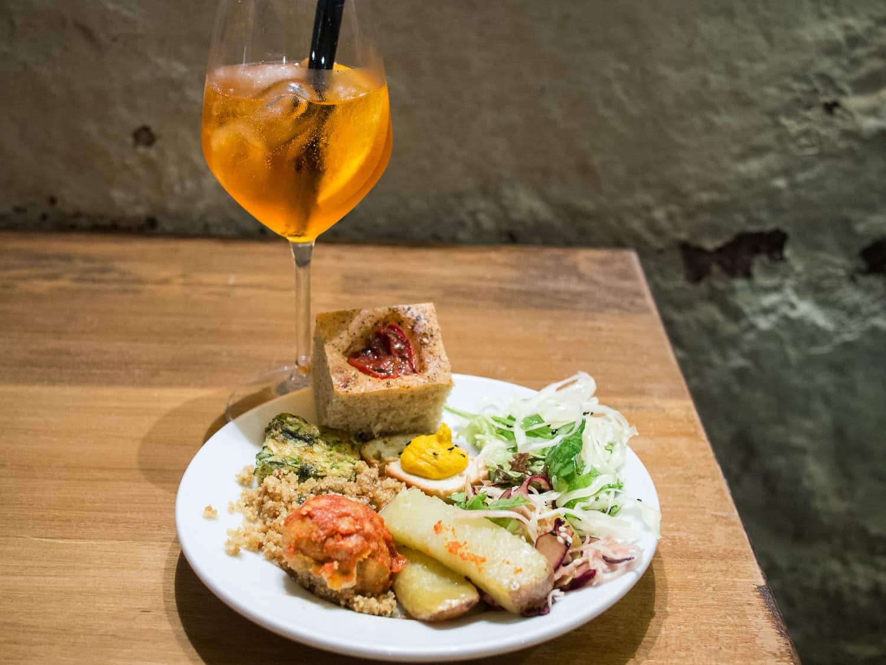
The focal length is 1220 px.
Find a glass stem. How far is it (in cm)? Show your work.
Pixel: (302, 308)
Opposite edges: (302, 243), (302, 381)
Size in the image = 381 - 243 = 138 px
Actual size: about 7.3 cm
Distance = focal length * actual size / size in the image = 1220 * 7.3 / 138 = 64.5 cm
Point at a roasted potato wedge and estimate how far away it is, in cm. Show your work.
Pixel: (472, 549)
Opposite edges: (389, 503), (549, 591)
Size in the image = sqrt((549 - 389)^2 + (591 - 503)^2) = 183 px
Actual size: about 7.3 cm
Distance = focal length * actual size / size in the image = 1220 * 7.3 / 183 = 48.7 cm
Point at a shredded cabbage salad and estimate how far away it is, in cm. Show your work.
Pixel: (558, 480)
Opposite edges: (512, 402), (615, 576)
Size in the image = sqrt((615 - 512)^2 + (576 - 402)^2) = 202 px
Actual size: about 9.1 cm
Distance = focal length * actual size / size in the image = 1220 * 9.1 / 202 = 55.0 cm
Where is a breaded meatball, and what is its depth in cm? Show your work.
Pixel: (340, 546)
Opposite edges: (286, 518), (398, 572)
Size in the image = sqrt((398 - 286)^2 + (572 - 518)^2) = 124 px
Actual size: about 4.9 cm
Distance = focal length * actual size / size in the image = 1220 * 4.9 / 124 = 48.2 cm
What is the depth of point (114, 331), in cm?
71.8
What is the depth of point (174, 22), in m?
0.842
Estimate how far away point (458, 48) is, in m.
0.864
